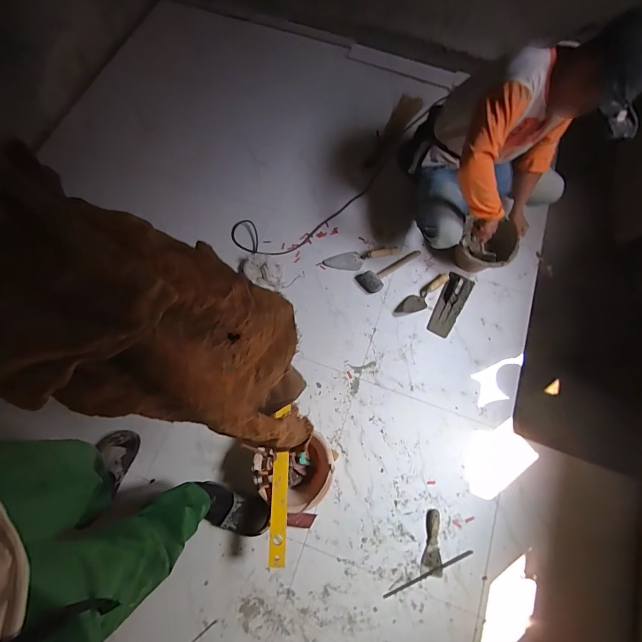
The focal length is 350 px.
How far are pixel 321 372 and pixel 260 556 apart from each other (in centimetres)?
66.3

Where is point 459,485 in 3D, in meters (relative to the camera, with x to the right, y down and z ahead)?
(0.506, 0.598, 1.291)

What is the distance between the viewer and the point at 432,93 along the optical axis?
204.7 cm

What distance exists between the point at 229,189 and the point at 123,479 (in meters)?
1.51

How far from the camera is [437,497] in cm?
128.0

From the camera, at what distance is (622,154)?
5.784 feet

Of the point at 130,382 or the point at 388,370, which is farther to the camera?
the point at 388,370

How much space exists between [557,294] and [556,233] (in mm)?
355

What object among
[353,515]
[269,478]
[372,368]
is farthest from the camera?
[372,368]

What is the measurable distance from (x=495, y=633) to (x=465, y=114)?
1.78 metres

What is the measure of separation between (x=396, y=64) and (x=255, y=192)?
1.18 metres

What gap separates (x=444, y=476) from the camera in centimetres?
130.5

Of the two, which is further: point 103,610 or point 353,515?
point 353,515

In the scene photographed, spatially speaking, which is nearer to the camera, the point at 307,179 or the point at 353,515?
the point at 353,515

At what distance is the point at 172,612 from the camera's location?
113.6 cm

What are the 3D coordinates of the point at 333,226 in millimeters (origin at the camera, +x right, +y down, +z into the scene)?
(60, -439, 1642)

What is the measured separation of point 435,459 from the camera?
132.2cm

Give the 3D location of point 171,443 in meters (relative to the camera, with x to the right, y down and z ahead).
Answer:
(-0.546, 0.448, 1.297)

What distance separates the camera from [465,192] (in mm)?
1226

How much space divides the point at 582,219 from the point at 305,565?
2.20m

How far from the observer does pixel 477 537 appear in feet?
4.08

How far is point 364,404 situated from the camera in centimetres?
137.4

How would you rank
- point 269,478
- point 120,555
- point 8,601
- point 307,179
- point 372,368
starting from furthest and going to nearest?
1. point 307,179
2. point 372,368
3. point 269,478
4. point 120,555
5. point 8,601
